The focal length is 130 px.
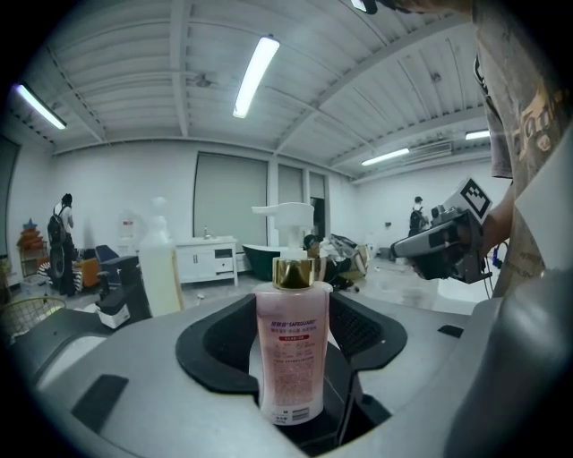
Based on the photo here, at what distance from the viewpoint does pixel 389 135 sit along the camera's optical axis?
86.33 inches

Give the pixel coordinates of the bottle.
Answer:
[292,359]

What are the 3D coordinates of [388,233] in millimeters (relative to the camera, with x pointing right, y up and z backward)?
(3063, -145, -3806)

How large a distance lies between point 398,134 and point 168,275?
3654mm

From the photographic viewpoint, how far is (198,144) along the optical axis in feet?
7.418

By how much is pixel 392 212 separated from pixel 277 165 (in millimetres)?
3712

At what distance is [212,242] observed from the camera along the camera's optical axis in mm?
1979

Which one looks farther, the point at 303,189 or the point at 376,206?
the point at 376,206

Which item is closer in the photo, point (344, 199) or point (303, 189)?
point (303, 189)

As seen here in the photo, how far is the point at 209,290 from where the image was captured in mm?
1893

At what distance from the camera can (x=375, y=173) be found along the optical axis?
12.645 ft

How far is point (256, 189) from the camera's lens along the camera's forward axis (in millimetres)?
3036

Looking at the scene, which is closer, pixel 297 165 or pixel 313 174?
pixel 297 165

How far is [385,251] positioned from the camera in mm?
3648

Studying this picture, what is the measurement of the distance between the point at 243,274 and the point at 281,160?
288.2 centimetres

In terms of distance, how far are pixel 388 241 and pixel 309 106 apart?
4.201 meters

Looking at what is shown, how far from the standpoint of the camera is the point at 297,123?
2.112 metres

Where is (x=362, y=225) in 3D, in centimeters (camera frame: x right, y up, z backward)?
(256.0, 9.6, -463.3)
